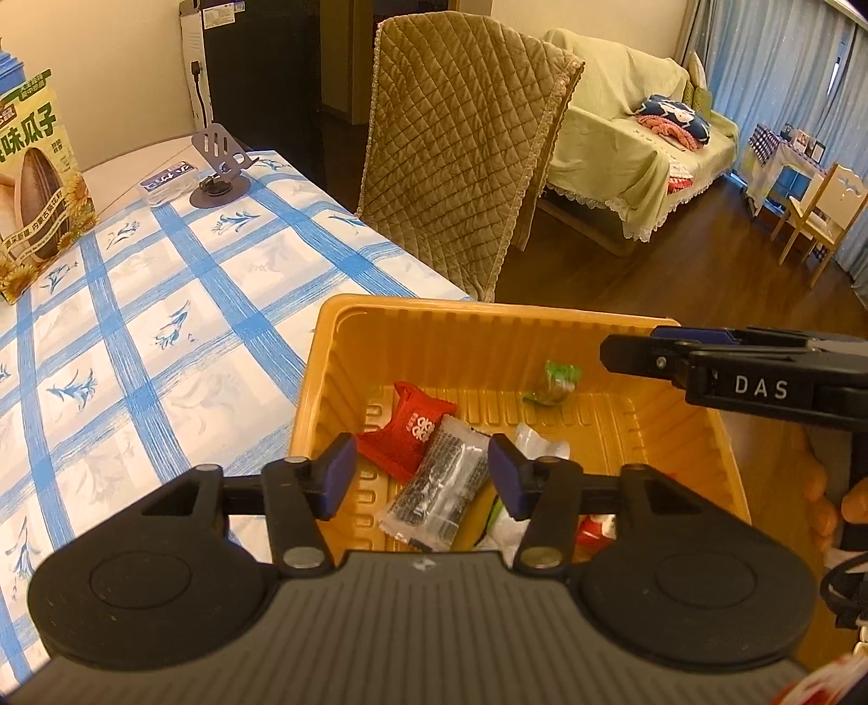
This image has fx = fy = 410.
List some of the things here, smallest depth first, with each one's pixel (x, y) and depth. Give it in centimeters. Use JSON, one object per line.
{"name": "red snack packet", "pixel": [594, 532], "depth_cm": 20.9}
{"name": "white plastic wrapper", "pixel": [504, 533], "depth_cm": 21.3}
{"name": "clear plastic snack packet", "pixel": [427, 514], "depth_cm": 21.9}
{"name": "red snack packet", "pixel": [398, 448], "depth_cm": 25.0}
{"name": "clear plastic snack packet", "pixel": [559, 381], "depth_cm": 28.1}
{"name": "orange plastic basket", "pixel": [482, 358], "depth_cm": 28.6}
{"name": "brown quilted chair", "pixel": [467, 111], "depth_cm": 66.7}
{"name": "blue patterned pillow", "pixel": [677, 112], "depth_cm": 186.3}

